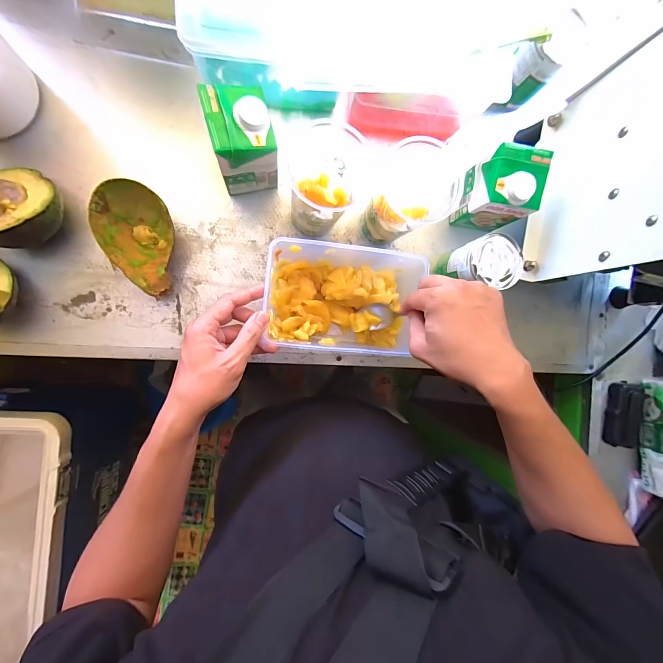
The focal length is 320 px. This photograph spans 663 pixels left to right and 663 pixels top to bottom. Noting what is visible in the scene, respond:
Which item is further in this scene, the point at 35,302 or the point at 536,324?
the point at 536,324

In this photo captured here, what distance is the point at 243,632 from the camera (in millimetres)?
182

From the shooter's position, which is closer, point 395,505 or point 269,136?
point 395,505

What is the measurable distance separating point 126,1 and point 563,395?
0.897 metres

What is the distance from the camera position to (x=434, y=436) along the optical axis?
1.133 metres

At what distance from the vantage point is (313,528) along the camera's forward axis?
10.08 inches

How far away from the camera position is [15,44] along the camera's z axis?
40.8cm

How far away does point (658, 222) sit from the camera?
0.327 meters

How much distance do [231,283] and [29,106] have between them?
32.2 cm

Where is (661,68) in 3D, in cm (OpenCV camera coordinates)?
(35.6, -28.3, 34.9)

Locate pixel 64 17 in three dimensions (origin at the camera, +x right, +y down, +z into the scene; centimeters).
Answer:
(-34.9, -41.0, 42.3)

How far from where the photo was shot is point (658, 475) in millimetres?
534

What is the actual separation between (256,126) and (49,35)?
0.326 metres

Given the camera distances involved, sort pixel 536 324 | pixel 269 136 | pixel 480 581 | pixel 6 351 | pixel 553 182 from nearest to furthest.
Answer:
pixel 480 581, pixel 269 136, pixel 6 351, pixel 553 182, pixel 536 324

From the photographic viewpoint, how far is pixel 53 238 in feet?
1.381

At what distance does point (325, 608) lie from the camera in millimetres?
195

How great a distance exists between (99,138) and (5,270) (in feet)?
0.673

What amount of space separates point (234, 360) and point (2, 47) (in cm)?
44.0

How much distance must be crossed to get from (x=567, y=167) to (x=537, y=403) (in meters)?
0.353

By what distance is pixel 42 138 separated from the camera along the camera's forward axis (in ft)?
1.379

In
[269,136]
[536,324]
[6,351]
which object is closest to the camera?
[269,136]

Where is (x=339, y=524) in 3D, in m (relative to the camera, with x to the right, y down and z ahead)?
(0.007, 0.156, 0.261)

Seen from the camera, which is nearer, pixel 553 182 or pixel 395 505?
pixel 395 505
